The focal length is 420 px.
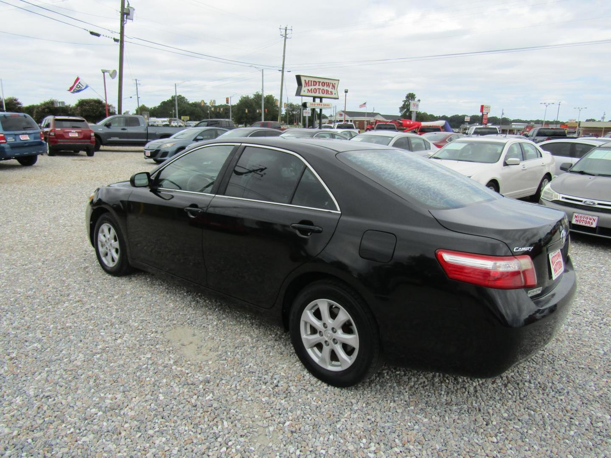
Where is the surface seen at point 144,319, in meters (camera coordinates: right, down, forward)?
(-1.36, 0.76, 3.59)

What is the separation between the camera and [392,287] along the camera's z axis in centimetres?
233

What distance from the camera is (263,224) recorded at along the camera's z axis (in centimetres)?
292

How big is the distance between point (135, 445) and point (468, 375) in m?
1.80

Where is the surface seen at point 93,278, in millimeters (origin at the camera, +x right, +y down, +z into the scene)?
(-2241, 523, 4484)

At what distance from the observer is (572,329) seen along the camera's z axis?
3555 mm

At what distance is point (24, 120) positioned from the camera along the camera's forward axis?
12.9 metres

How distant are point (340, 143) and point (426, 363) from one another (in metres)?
1.68

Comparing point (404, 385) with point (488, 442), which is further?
point (404, 385)

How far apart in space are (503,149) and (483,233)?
744 cm

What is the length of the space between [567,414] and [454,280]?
120 cm

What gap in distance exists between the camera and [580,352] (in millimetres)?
3203

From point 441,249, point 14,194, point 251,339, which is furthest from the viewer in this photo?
point 14,194

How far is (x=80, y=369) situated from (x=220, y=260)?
1.18 m

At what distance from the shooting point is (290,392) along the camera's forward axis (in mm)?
2664

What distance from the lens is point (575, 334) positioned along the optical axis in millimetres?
3477

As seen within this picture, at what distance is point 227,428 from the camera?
2.35 m

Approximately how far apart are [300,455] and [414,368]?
31.1 inches

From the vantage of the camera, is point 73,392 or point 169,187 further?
point 169,187

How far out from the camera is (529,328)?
7.28 ft

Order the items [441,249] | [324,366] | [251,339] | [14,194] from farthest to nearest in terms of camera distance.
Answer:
1. [14,194]
2. [251,339]
3. [324,366]
4. [441,249]

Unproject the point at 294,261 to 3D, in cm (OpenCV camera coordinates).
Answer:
(-7, 21, 274)

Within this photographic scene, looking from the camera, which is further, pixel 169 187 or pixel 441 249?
pixel 169 187
